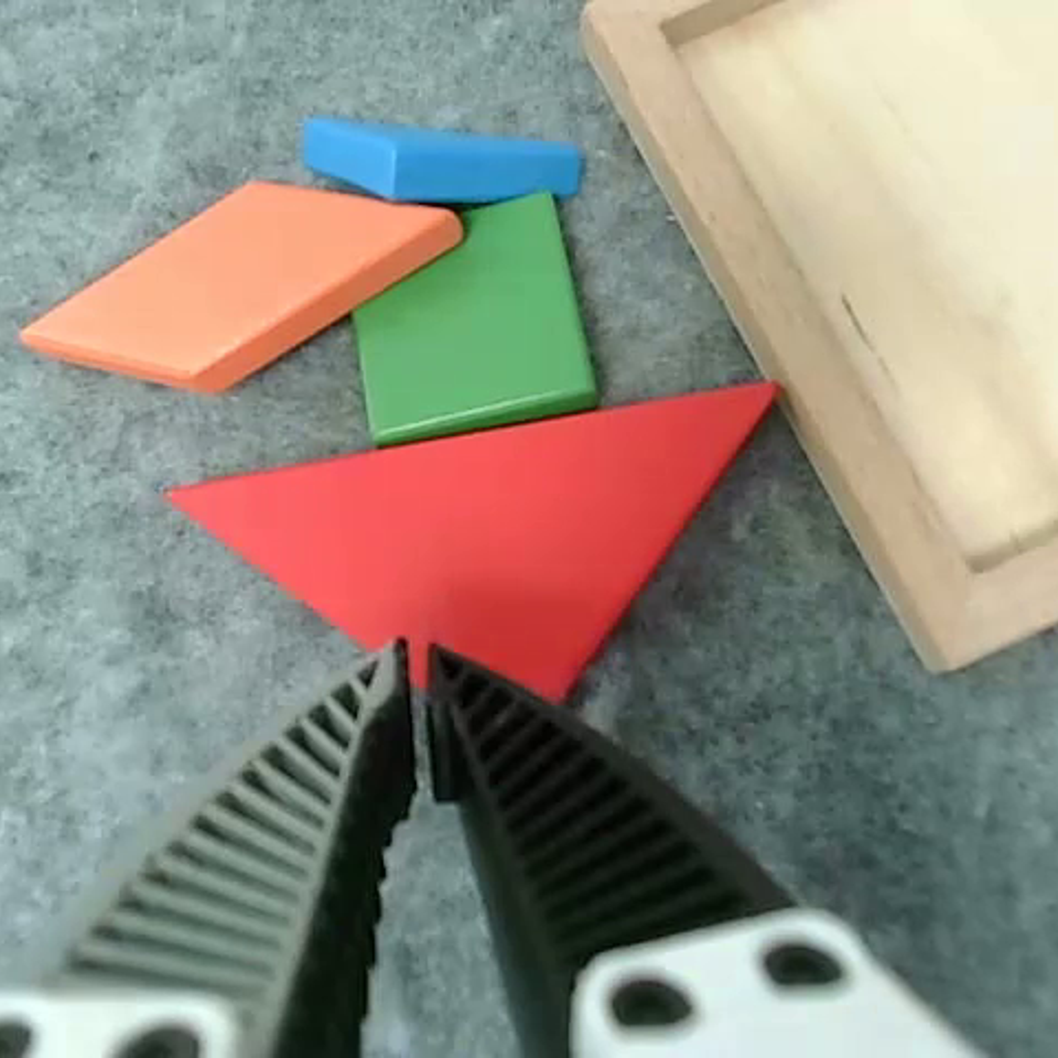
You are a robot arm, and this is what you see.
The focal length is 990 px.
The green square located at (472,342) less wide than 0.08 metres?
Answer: Yes
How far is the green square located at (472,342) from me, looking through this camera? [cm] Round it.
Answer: Its depth is about 16 centimetres.
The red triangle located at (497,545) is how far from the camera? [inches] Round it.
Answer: Approximately 6 inches.
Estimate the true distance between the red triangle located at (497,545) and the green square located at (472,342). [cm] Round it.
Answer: My estimate is 3 centimetres.
